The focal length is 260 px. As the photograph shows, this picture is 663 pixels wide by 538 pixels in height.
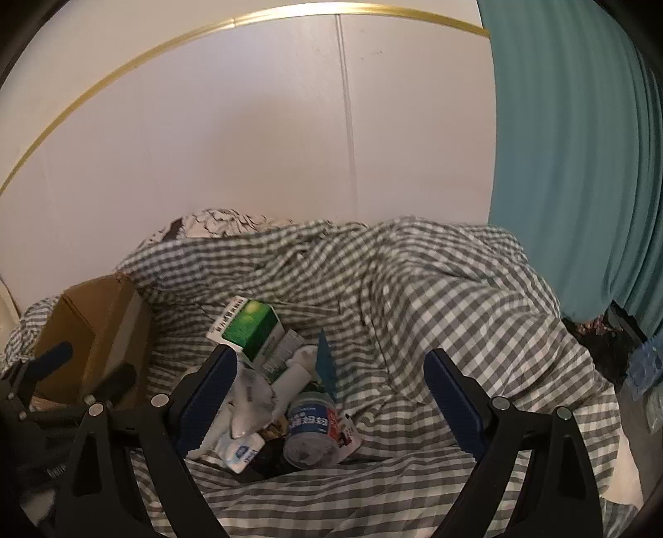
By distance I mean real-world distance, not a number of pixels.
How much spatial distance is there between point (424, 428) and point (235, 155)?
51.0cm

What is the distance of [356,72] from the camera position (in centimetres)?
34.2

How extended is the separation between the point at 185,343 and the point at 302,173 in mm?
393

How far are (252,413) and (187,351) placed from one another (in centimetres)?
27.7

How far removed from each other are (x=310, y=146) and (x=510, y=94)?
47.3cm

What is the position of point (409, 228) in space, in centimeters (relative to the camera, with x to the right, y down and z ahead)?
(12.5, -7.7, 39.0)

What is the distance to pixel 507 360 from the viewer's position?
20.1 centimetres

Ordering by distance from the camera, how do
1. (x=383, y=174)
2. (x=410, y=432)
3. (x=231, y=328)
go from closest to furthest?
1. (x=410, y=432)
2. (x=231, y=328)
3. (x=383, y=174)

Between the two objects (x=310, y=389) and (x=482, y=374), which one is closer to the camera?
(x=482, y=374)

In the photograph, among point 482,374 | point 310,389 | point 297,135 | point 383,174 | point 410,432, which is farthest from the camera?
point 383,174

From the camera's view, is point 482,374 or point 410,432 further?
point 410,432

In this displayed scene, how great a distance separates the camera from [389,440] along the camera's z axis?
0.243m

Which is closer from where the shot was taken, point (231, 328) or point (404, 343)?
point (404, 343)

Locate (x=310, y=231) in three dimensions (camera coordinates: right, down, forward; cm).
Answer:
(-3.6, -8.1, 44.6)

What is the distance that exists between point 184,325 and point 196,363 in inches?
4.31

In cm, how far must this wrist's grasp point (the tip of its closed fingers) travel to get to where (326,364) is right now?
19.8

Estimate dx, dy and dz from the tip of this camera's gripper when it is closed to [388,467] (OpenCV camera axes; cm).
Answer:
(5.0, 13.4, 5.0)

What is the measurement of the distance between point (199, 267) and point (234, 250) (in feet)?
0.259

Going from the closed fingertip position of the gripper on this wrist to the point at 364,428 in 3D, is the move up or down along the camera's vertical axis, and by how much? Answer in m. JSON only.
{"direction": "down", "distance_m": 0.141}

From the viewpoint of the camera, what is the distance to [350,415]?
0.291 m

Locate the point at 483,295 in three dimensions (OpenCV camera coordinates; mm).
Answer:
(168, 20, 247)

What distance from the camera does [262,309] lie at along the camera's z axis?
378mm

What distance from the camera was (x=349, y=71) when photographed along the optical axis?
34.1 cm

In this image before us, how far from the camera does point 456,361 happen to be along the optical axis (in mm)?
227

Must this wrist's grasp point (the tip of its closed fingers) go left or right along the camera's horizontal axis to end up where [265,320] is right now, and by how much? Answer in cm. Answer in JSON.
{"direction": "left", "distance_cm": 10.0}

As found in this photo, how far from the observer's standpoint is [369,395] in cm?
29.9

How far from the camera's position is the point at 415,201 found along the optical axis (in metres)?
0.493
